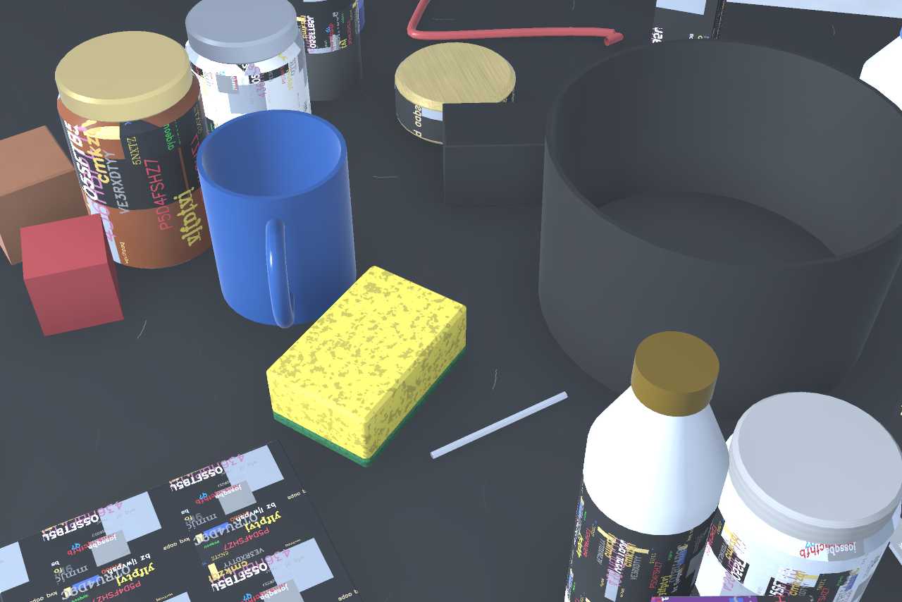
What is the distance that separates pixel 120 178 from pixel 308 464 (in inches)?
7.73

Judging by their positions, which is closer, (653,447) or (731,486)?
(653,447)

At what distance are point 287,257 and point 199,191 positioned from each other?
85 millimetres

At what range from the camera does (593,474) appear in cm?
42.9

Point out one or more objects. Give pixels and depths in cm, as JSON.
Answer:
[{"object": "jar", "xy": [137, 144], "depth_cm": 61.0}]

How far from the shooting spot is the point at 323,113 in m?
0.799

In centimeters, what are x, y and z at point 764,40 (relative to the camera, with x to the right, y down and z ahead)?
(24.7, -20.5, 87.1)

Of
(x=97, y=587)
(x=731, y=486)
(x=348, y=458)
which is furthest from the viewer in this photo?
(x=348, y=458)

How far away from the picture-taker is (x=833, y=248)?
68.6 cm

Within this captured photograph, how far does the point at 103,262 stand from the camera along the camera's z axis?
2.030 ft

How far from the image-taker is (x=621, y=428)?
414 mm

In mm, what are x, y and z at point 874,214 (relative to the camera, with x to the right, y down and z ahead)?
(244, -50, 638)

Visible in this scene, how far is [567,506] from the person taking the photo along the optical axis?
558 mm

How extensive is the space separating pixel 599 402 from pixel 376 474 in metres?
0.129

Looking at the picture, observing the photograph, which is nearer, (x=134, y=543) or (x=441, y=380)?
(x=134, y=543)

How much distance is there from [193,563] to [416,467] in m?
0.126

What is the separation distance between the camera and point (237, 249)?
0.612m

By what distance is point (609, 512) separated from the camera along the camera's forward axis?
0.429 metres
